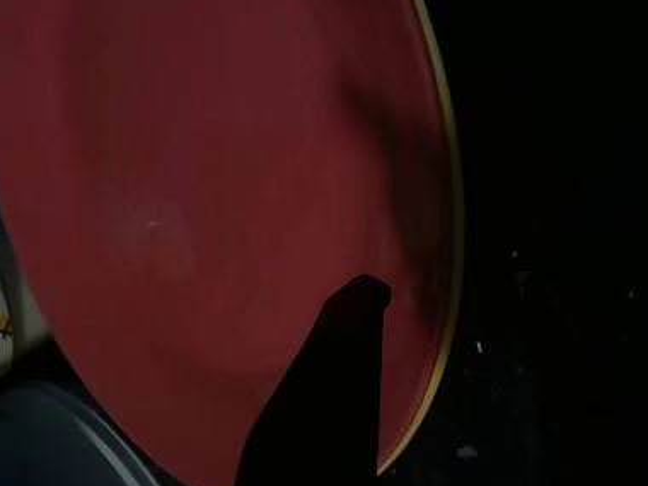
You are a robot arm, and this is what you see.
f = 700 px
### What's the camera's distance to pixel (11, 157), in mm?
240 mm

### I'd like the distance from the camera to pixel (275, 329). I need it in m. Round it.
0.18 m

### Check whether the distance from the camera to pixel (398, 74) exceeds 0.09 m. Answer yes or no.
yes

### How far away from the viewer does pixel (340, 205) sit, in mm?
153 mm

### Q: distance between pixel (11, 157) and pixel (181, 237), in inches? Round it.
3 in

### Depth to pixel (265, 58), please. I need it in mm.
160 mm

